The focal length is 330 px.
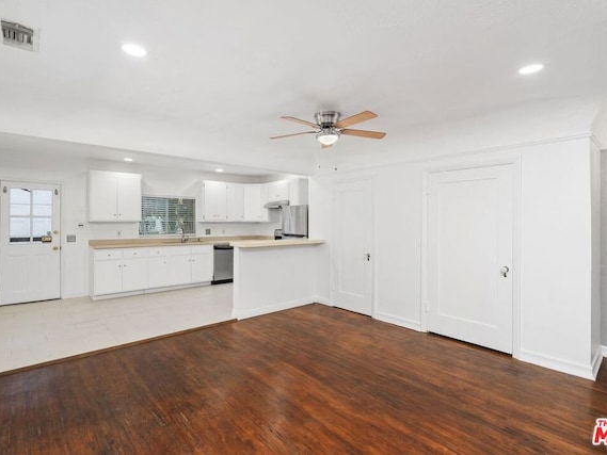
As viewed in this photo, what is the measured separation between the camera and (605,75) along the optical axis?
242 cm

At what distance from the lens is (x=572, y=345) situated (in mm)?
3103

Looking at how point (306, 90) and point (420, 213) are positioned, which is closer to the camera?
point (306, 90)

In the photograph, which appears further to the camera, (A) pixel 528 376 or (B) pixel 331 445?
(A) pixel 528 376

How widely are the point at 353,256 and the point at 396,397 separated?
2.66 m

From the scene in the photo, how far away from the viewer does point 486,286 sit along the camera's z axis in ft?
12.1

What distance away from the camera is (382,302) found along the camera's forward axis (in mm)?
4702

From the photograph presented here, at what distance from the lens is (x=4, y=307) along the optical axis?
505cm

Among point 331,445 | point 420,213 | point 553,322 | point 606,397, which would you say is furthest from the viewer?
point 420,213

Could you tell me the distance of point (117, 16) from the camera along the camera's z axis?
1.80m

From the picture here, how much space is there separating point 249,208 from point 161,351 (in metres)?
4.39

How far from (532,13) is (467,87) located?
39.1 inches

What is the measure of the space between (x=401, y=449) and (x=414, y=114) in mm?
2910

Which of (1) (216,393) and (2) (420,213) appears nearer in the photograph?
(1) (216,393)

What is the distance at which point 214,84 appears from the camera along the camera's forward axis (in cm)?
271

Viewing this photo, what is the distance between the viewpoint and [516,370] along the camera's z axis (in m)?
3.15

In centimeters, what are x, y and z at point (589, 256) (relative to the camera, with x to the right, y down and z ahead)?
(260, 26, 302)

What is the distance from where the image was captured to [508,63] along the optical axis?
90.2 inches

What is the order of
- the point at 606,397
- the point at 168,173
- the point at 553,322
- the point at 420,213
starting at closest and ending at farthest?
the point at 606,397
the point at 553,322
the point at 420,213
the point at 168,173

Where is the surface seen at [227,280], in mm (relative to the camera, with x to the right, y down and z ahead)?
(-1619, 1136, 7083)

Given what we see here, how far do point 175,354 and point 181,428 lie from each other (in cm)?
133

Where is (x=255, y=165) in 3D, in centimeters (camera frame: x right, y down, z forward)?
(-70, -91, 485)

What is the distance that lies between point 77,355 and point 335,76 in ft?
11.8
